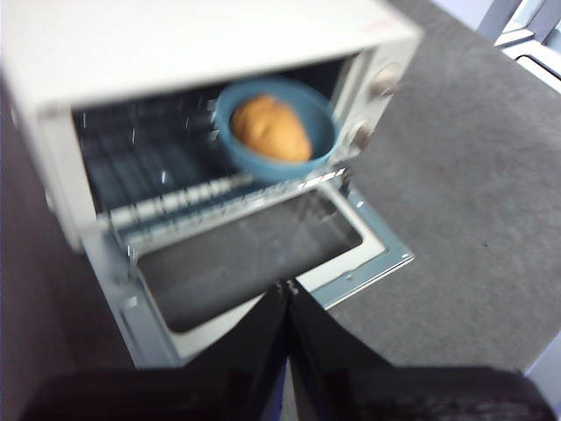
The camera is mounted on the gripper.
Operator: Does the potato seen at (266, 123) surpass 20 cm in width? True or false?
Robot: false
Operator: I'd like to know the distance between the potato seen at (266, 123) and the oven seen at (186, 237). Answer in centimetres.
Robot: 15.5 cm
